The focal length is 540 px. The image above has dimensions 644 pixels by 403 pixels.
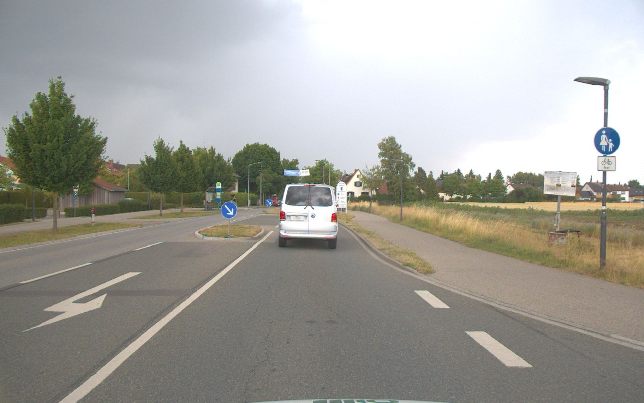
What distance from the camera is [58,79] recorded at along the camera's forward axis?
90.8 feet

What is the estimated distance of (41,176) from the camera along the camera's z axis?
26.6 meters

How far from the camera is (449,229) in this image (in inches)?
988

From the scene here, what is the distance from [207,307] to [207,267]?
14.5ft

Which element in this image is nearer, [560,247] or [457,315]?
[457,315]

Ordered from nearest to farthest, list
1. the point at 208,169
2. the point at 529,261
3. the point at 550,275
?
the point at 550,275, the point at 529,261, the point at 208,169

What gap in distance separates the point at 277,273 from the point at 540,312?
5367mm

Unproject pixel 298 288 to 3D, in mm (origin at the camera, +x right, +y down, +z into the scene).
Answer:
(-502, 1474, 9288)

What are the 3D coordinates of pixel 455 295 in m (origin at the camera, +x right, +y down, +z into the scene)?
(2.14, 1.54, 9.03)

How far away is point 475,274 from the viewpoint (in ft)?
37.9

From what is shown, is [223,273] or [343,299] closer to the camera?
[343,299]

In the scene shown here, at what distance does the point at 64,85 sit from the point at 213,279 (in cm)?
2287

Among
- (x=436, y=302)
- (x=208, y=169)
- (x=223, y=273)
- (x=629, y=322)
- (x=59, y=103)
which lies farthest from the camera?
(x=208, y=169)

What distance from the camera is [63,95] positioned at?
27.8 m

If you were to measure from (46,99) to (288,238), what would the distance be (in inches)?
717

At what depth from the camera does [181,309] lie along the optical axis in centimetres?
736

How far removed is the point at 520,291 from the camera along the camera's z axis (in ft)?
31.3

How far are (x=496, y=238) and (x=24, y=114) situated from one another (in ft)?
77.2

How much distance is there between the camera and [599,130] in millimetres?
11776

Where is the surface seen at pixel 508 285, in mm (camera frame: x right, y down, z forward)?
(3418, 1562, 10225)

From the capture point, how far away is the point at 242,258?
1349 cm

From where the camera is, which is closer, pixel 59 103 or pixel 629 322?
pixel 629 322

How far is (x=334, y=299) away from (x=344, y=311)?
3.01 feet
